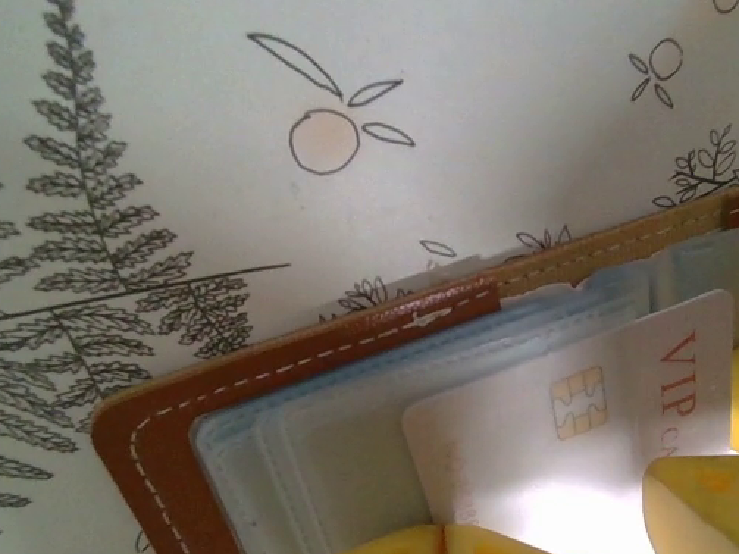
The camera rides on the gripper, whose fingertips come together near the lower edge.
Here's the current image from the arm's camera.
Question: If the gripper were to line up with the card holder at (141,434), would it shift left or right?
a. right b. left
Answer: b

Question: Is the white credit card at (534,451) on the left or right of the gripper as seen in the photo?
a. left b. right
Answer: b

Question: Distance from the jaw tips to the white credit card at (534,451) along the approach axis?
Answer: 0.6 cm

